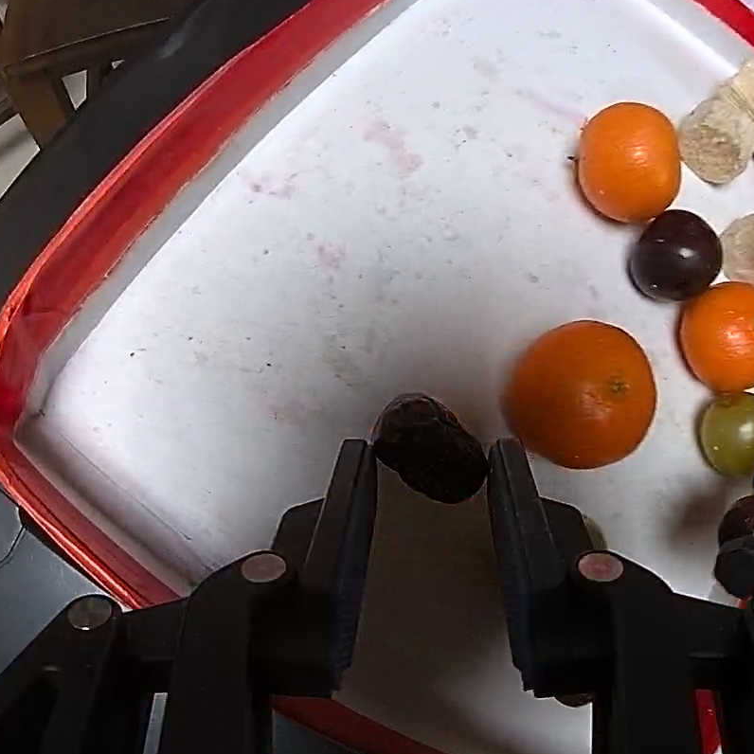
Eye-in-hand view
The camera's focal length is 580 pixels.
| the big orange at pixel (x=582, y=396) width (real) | 1.4 in. |
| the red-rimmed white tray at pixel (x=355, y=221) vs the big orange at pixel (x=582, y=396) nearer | The big orange. |
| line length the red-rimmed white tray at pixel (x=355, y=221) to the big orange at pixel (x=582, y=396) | 3.1 in. |
